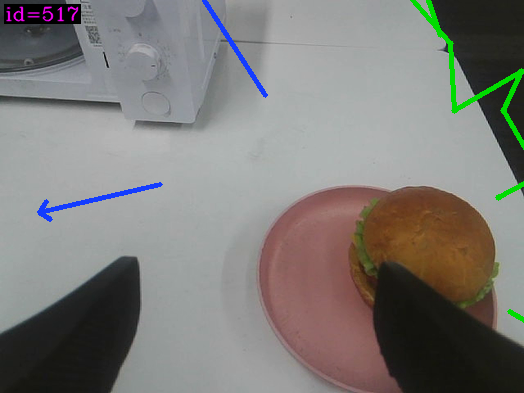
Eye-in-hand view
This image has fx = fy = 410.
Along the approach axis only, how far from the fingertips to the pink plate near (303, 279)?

22.2 cm.

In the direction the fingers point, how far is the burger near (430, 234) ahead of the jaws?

15.1 cm.

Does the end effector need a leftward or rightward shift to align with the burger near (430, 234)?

Right.

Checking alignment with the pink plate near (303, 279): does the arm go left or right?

Right.

